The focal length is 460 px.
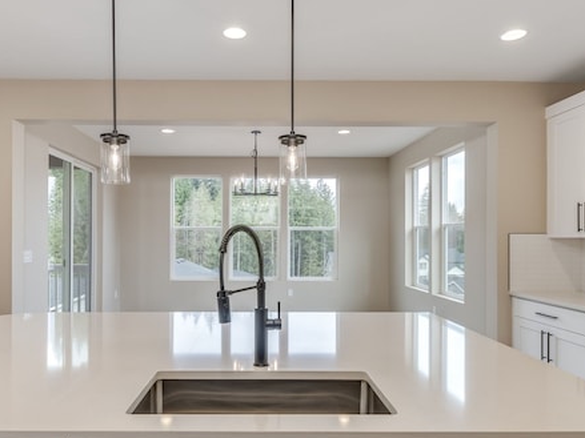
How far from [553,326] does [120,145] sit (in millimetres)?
2984

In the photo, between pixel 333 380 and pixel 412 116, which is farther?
pixel 412 116

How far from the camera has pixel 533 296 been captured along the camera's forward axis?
3.47 metres

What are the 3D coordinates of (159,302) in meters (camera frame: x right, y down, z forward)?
(-2.00, 1.26, 6.71)

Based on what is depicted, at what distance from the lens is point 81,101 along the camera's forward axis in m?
3.55

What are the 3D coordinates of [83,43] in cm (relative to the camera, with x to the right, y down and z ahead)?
(-132, -110, 288)

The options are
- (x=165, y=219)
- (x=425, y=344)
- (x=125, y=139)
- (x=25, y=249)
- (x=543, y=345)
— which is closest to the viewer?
(x=425, y=344)

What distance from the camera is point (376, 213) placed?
7.04 m

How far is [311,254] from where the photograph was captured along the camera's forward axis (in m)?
7.00

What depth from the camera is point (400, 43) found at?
9.87 feet

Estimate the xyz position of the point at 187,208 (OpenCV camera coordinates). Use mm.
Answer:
(-1597, -152, 6859)

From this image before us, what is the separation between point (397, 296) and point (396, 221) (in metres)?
1.07

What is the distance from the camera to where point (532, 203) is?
3.77 metres

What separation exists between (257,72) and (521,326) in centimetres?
277

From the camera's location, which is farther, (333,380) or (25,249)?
(25,249)

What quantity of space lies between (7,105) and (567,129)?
4.23m

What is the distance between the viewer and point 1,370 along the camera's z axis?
125 centimetres

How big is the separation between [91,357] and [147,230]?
551cm

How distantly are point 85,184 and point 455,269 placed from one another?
14.5 feet

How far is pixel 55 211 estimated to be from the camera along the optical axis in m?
4.70

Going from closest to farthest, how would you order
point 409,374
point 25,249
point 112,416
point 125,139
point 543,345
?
point 112,416
point 409,374
point 125,139
point 543,345
point 25,249

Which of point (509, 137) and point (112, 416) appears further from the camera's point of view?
point (509, 137)

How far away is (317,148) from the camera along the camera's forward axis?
625 cm
